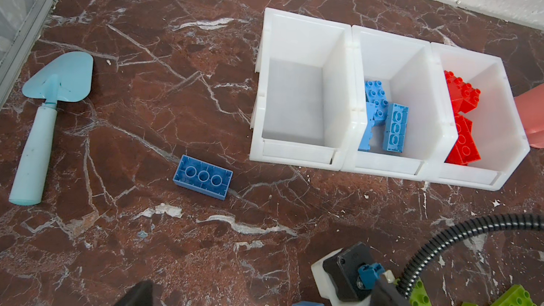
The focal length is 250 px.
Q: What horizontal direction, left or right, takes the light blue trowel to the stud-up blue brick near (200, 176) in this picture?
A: right
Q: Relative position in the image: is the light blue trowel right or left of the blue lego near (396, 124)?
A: left
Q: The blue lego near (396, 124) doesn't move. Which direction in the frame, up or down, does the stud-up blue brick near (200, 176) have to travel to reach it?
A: up
